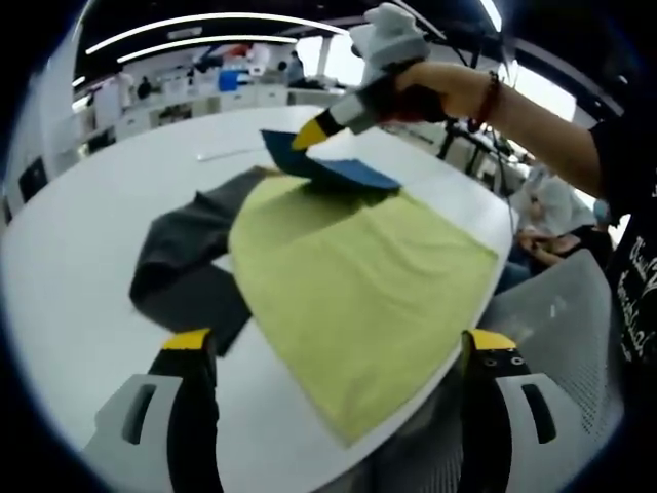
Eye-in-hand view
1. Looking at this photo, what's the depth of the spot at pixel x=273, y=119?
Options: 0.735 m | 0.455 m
0.735 m
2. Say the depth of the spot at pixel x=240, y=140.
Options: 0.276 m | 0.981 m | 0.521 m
0.521 m
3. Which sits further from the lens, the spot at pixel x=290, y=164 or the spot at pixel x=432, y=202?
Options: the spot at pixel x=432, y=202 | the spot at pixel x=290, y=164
the spot at pixel x=432, y=202
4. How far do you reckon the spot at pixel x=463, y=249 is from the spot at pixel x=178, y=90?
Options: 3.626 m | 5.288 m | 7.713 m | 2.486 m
2.486 m
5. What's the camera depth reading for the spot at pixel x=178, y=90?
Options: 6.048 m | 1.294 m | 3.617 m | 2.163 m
1.294 m
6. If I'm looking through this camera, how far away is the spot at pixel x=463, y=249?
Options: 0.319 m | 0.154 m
0.319 m
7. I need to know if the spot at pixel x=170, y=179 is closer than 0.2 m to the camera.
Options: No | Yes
No
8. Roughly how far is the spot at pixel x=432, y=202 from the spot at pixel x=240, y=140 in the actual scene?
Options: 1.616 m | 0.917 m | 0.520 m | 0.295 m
0.520 m
